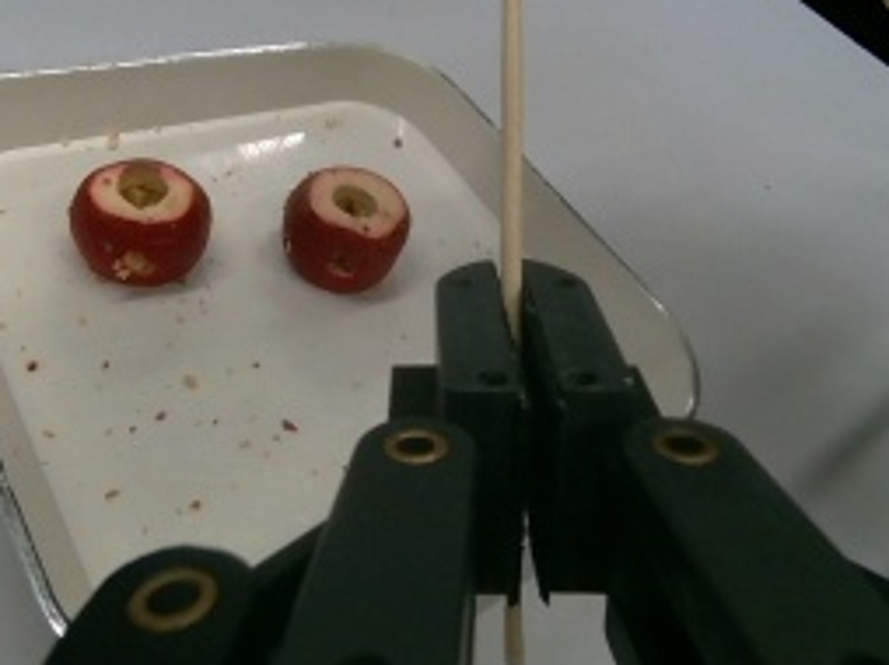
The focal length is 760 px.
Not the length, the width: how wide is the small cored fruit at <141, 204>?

2.8 centimeters

